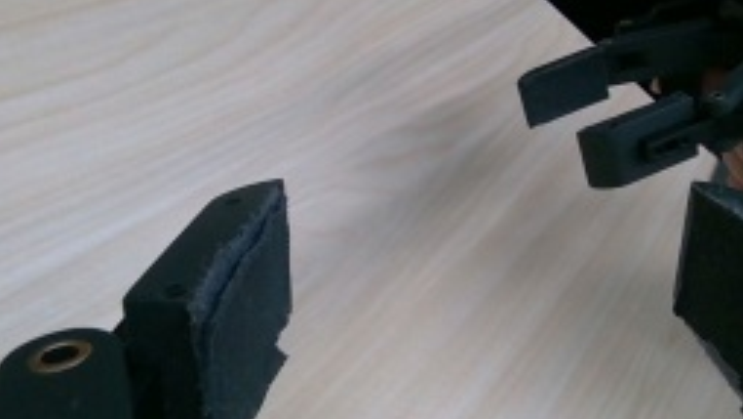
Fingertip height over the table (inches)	6.5
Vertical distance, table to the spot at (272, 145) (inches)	0.0
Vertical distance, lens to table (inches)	9.6
